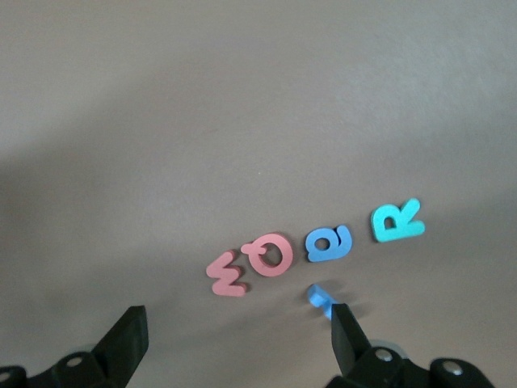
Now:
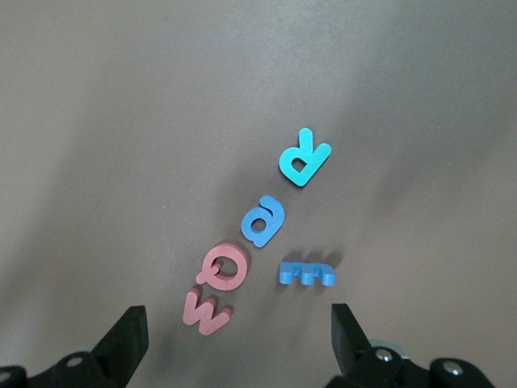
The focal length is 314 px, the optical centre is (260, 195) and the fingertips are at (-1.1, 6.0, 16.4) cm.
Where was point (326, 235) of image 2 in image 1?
[368, 288]
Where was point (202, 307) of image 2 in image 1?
[229, 270]
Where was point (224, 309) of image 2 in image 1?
[243, 284]
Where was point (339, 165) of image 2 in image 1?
[419, 247]
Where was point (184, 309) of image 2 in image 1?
[213, 261]
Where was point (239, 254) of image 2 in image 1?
[290, 253]
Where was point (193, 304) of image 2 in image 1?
[224, 263]
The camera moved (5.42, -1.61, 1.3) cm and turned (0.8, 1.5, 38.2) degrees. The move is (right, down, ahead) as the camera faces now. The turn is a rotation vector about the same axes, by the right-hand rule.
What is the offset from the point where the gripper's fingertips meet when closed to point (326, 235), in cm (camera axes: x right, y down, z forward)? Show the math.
Match in image 1: (368, 288)
Lens distortion: small
Corrected for the turn = (368, 288) rotated by (-0.8, -1.5, -38.2) degrees = (395, 208)
Shift in x = 395 − 326 = 69 px
Pixels from centre = 395 − 260 = 135 px
Depth = (focal length × move right − pixels from centre × move ahead) / shift = (314 × 5.42 − 135 × 1.3) / 69 = (1701.88 − 175.5) / 69 = 1526.38 / 69 = 22.1 cm
Right of the camera = (x − centre x) × depth / focal length = (326 − 260) × 22.1 / 314 = 4.6 cm
Down from the camera = (y − centre y) × depth / focal length = (235 − 195) × 22.1 / 314 = 2.8 cm
From the fingertips = (right, down, depth) − fingertips = (4.6, 2.8, 22.1) − (-1.1, 6.0, 16.4) = (5.7, -3.2, 5.7) cm
Between the fingers? no
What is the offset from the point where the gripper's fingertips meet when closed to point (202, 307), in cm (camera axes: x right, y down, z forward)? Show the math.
Match in image 1: (229, 270)
Lens distortion: small
Corrected for the turn = (229, 270) rotated by (-0.8, -1.5, -38.2) degrees = (276, 280)
Shift in x = 276 − 202 = 74 px
Pixels from centre = 276 − 260 = 16 px
Depth = (focal length × move right − pixels from centre × move ahead) / shift = (314 × 5.42 − 16 × 1.3) / 74 = (1701.88 − 20.8) / 74 = 1681.08 / 74 = 22.7 cm
Right of the camera = (x − centre x) × depth / focal length = (202 − 260) × 22.7 / 314 = -4.2 cm
Down from the camera = (y − centre y) × depth / focal length = (307 − 195) × 22.7 / 314 = 8.1 cm
From the fingertips = (right, down, depth) − fingertips = (-4.2, 8.1, 22.7) − (-1.1, 6.0, 16.4) = (-3.1, 2.1, 6.3) cm
Between the fingers? no
